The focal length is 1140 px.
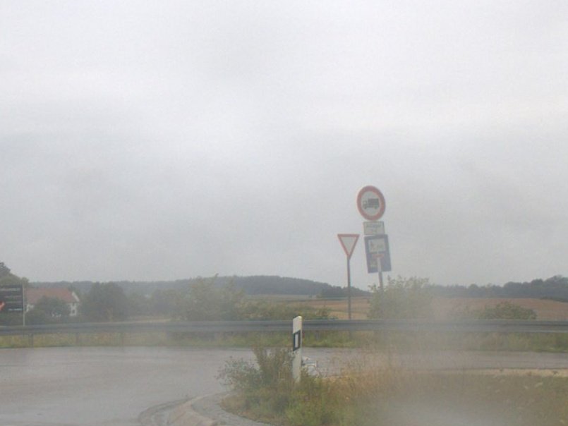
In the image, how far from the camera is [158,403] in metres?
15.7

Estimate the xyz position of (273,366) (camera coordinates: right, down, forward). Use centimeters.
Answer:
(-16, 215, 1674)

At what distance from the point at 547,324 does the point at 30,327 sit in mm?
19093

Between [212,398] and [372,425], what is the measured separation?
4.73 meters

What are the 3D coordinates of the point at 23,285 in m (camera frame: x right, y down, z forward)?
(-9.54, 2.52, 41.04)

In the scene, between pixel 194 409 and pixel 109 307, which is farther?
pixel 109 307

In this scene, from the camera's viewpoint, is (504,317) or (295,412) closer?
(295,412)

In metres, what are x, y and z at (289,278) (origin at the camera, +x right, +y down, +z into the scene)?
(0.09, 1.11, 20.28)

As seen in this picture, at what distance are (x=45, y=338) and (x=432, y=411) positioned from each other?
30.9 metres

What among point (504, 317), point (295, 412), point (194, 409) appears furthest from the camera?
point (504, 317)

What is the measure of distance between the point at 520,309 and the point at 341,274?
14577 mm

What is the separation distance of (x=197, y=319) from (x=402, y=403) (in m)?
28.2

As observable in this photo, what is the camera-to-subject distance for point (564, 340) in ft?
97.8

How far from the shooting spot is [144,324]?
38207 mm

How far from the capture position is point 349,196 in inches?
796

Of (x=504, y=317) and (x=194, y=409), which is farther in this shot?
(x=504, y=317)

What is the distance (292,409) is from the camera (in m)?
12.5

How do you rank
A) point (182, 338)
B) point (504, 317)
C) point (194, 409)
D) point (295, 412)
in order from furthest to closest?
point (182, 338) > point (504, 317) > point (194, 409) > point (295, 412)

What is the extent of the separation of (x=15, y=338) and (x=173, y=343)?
289 inches

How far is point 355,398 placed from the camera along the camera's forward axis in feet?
45.4

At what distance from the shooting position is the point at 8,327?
4090cm

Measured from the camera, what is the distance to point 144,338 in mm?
38086

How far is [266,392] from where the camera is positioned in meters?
13.7
